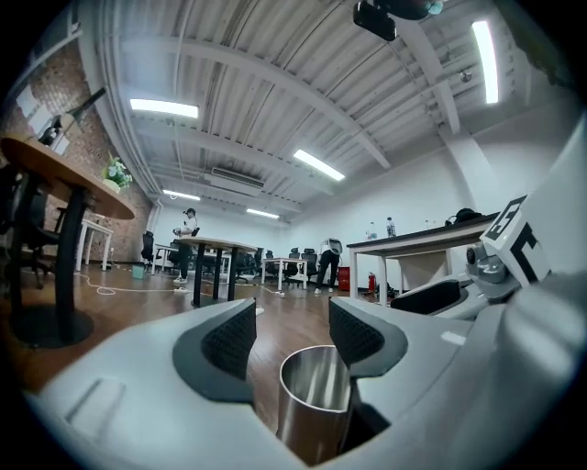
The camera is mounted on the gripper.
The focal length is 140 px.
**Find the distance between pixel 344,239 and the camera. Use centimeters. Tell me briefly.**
Its depth is about 362 cm.

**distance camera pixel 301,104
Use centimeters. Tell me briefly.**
It's 183 cm away.

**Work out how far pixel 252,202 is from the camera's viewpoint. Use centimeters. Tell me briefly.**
517 cm from the camera.

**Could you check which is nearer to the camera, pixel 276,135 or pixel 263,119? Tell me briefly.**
Pixel 263,119 is closer to the camera.

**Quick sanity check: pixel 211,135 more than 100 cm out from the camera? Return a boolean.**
True

